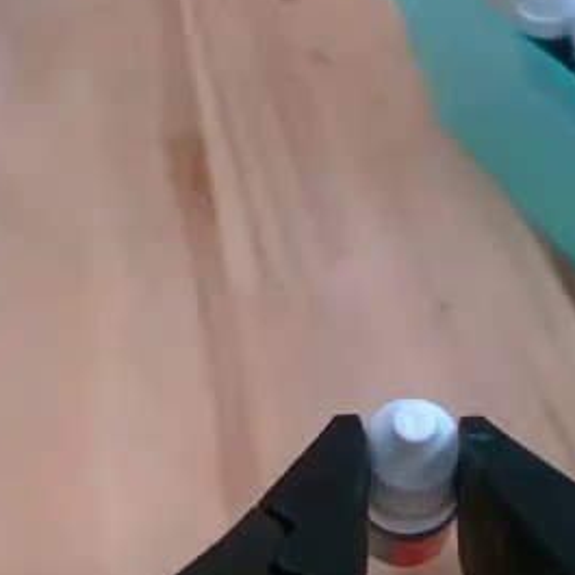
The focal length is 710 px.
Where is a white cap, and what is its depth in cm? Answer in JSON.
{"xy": [411, 428], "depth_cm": 9.8}
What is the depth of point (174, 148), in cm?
26.5
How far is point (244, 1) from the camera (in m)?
0.314
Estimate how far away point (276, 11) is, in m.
0.302
